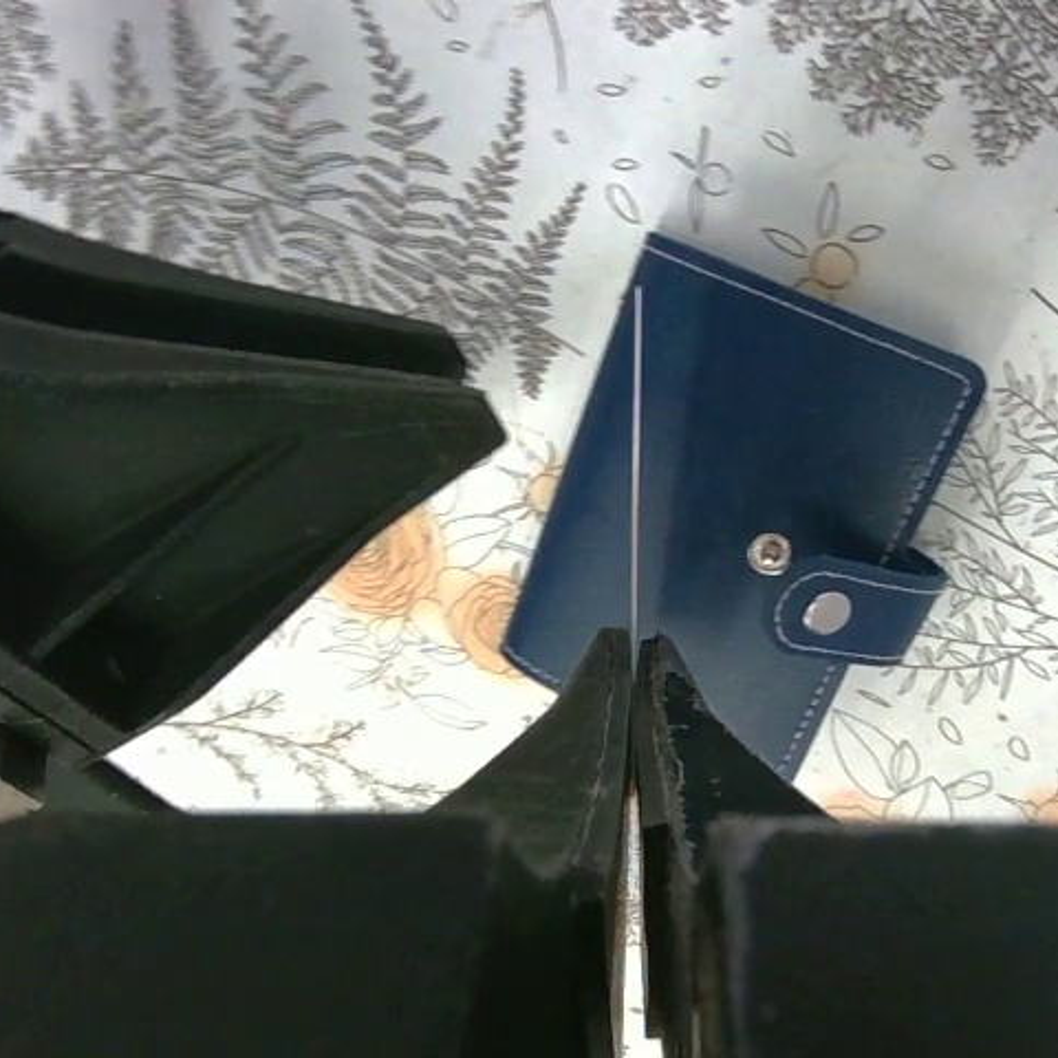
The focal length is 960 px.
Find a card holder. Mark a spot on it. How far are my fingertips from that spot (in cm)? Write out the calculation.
Where the fingertips would meet: pixel (636, 657), depth ≈ 14.9 cm
Card holder: pixel (810, 408), depth ≈ 19.4 cm
Forward = object depth - fingertip depth = 19.4 - 14.9 = 4.5 cm
Right of the fingertips ≈ 3.5 cm
Down from the fingertips ≈ -4.5 cm
Total distance = √(forward² + right² + down²) = √(4.5² + 3.5² + (-4.5)²) = 7.3 cm
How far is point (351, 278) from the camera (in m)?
0.230
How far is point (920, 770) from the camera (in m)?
0.225
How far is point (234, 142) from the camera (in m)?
0.229
